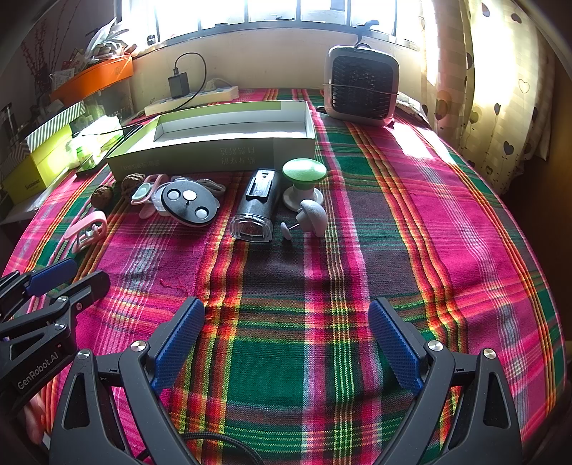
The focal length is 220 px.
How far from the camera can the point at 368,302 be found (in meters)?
0.119

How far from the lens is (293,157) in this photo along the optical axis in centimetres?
19.1

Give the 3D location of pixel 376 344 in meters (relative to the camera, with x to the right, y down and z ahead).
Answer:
(0.049, 0.056, 0.101)

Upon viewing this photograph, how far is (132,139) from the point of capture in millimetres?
226

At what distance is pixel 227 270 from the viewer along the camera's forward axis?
0.132 meters

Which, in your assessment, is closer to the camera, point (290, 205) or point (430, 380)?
point (430, 380)

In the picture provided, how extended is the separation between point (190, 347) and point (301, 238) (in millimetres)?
99

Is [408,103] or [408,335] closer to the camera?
[408,335]

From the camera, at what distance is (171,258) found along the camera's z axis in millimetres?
138

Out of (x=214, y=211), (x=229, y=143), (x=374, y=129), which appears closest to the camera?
(x=214, y=211)

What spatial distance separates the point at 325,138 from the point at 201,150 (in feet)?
0.523

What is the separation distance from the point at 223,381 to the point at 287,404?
0.033 metres

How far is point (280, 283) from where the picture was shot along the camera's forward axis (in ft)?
0.417

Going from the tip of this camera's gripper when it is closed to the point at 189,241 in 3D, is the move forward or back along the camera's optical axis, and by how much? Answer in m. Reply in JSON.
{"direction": "forward", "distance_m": 0.019}

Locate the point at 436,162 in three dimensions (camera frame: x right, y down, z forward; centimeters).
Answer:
(21.4, -10.9, 24.1)

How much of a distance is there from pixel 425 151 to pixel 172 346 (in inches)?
14.46

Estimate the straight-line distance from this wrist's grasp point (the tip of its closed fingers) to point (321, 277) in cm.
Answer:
2.5

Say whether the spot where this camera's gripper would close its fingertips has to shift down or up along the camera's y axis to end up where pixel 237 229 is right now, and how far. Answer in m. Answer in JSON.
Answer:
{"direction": "up", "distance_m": 0.043}

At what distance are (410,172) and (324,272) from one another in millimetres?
175

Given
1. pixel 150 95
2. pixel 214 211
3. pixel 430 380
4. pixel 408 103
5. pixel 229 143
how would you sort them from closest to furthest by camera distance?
pixel 430 380, pixel 214 211, pixel 229 143, pixel 408 103, pixel 150 95

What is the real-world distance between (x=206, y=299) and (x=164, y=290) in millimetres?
30

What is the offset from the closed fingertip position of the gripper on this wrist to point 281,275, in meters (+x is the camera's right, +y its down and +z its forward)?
(-0.003, -0.015, 0.001)

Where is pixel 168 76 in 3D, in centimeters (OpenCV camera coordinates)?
(-35.1, -49.4, 45.8)

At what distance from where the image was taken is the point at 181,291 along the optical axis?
0.401 ft

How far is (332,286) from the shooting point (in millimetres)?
125

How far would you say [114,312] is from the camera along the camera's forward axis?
10.7 cm

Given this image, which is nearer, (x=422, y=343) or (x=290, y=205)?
(x=422, y=343)
